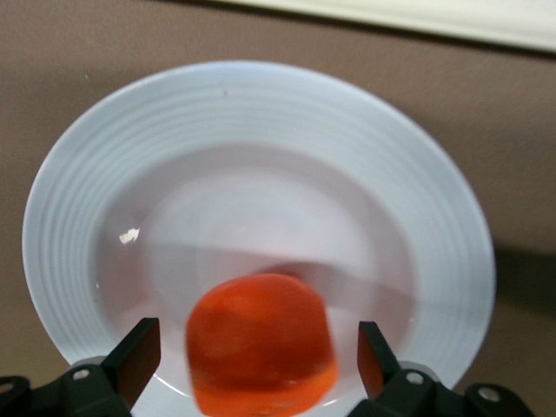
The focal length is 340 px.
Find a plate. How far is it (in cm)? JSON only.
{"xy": [261, 96], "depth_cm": 12.3}
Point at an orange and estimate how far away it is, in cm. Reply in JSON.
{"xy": [261, 343], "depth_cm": 13.5}
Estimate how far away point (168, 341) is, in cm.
19.2
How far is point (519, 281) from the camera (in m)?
0.170
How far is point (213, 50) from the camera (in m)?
0.142
